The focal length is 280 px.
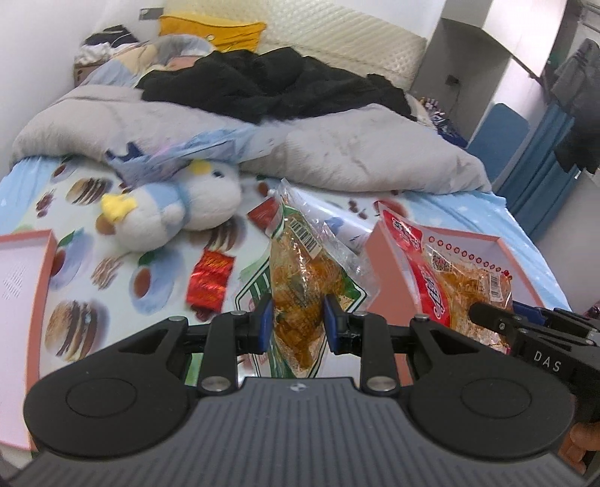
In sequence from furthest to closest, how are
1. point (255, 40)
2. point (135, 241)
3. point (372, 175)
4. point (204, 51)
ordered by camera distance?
point (255, 40) > point (204, 51) > point (372, 175) > point (135, 241)

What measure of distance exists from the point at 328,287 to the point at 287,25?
187.1cm

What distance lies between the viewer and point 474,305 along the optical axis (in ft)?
0.605

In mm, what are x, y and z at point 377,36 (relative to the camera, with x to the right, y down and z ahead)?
(531, -1359, 1513)

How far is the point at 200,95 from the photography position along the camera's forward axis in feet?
2.068

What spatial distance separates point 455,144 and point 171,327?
7.000ft

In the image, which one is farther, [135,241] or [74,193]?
[74,193]

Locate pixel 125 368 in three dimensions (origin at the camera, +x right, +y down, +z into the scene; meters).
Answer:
(-0.046, 0.035, 0.057)

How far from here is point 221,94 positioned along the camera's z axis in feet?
2.084

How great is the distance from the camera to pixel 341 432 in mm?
45

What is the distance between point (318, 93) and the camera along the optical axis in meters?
0.756

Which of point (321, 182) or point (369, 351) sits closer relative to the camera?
point (369, 351)

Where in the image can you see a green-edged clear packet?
(300, 270)

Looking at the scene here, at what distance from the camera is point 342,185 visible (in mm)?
632

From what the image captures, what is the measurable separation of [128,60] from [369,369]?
137.7 centimetres

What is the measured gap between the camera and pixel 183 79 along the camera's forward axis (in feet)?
2.036

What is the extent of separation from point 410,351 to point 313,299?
2.35 inches

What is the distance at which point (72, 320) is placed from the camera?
0.919ft
